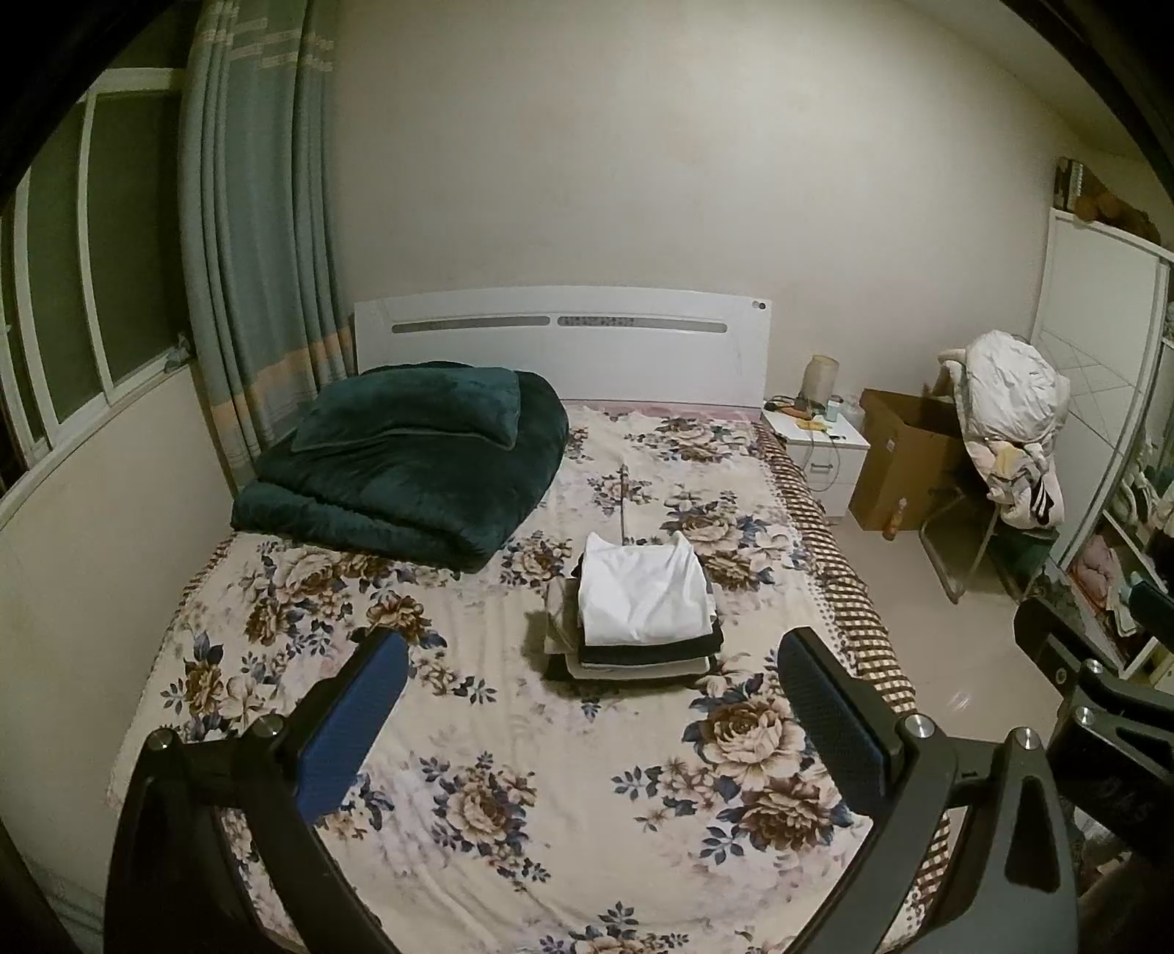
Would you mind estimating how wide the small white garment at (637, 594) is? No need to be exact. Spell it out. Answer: twenty centimetres
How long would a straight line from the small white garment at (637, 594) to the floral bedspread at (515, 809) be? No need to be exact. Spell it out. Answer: forty centimetres
